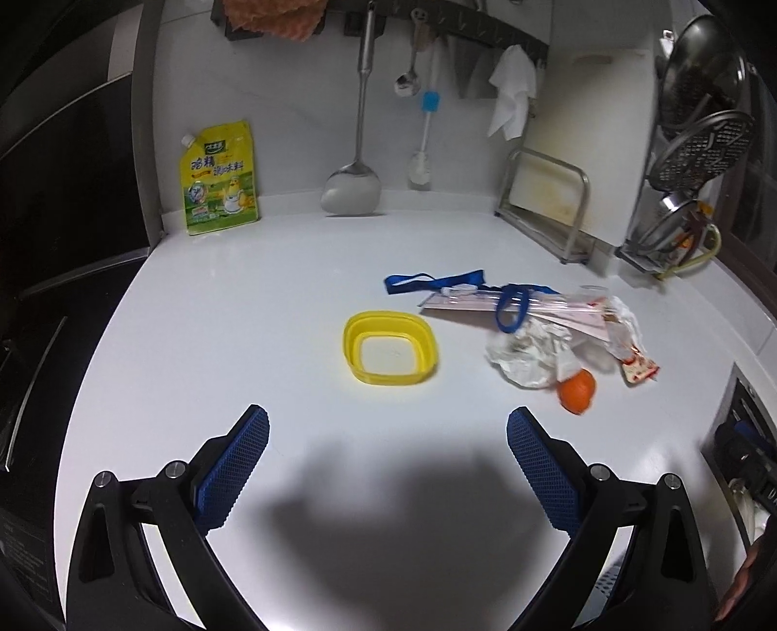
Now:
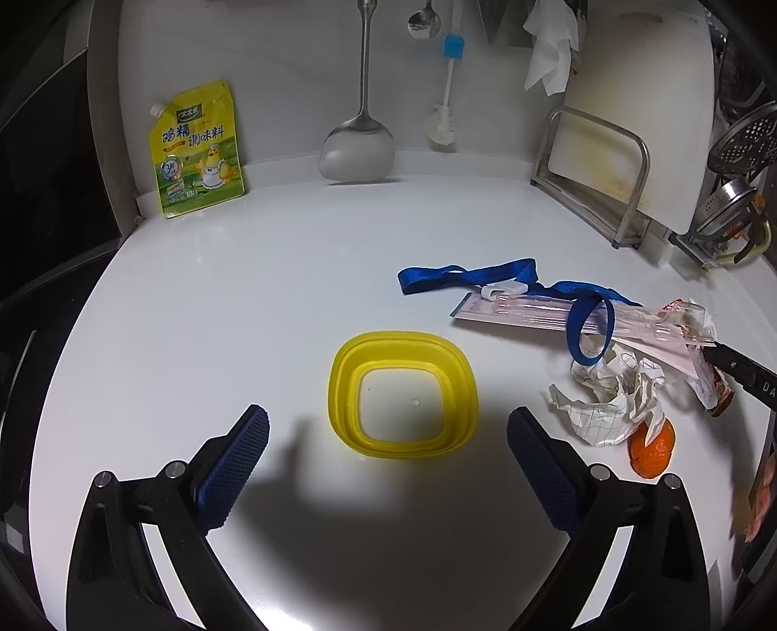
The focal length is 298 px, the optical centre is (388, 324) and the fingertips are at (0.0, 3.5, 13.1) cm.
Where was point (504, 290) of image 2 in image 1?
[458, 290]
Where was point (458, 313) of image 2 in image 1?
[425, 304]
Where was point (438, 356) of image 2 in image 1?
[412, 328]
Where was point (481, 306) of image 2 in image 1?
[441, 300]
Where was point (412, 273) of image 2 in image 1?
[394, 279]
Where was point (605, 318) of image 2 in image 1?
[524, 300]
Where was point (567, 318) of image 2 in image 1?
[498, 302]
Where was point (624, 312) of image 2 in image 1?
[546, 298]
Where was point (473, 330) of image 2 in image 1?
[435, 317]
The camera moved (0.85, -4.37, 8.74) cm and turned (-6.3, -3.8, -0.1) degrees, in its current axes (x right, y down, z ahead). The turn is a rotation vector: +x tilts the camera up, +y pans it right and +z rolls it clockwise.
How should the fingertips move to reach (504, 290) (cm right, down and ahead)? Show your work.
Same point in image 1: (458, 290)
Lens distortion: small
Without the rotation = (458, 290) rotated by (6.3, 3.8, 0.1) degrees = (481, 255)
Disparity in y = 255 - 290 = -35 px
Pixels from centre = 255 - 324 = -69 px
Depth = (focal length · move down - pixels from centre · move ahead) / disparity = (298 · (-4.37) - (-69) · 8.74) / (-35) = (-1302.26 - (-603.06)) / (-35) = -699.2 / (-35) = 20.0 cm
Right of the camera ≈ 8.2 cm
Down from the camera ≈ -2.4 cm
Offset = (right, down, depth) - fingertips = (8.2, -2.4, 20.0) - (0.0, 3.5, 13.1) = (8.2, -5.9, 6.9) cm
Between the fingers? no
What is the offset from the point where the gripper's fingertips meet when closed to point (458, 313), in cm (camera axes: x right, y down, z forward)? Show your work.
Same point in image 1: (425, 304)
Lens distortion: small
Without the rotation = (425, 304) rotated by (6.3, 3.8, 0.1) degrees = (446, 270)
Disparity in y = 270 - 313 = -43 px
Pixels from centre = 270 - 324 = -54 px
Depth = (focal length · move down - pixels from centre · move ahead) / disparity = (298 · (-4.37) - (-54) · 8.74) / (-43) = (-1302.26 - (-471.96)) / (-43) = -830.3 / (-43) = 19.3 cm
Right of the camera = (x - centre x) · depth / focal length = (458 - 388) · 19.3 / 298 = 4.5 cm
Down from the camera = (y - centre y) · depth / focal length = (313 - 324) · 19.3 / 298 = -0.7 cm
Offset = (right, down, depth) - fingertips = (4.5, -0.7, 19.3) - (0.0, 3.5, 13.1) = (4.5, -4.2, 6.2) cm
Between the fingers? no
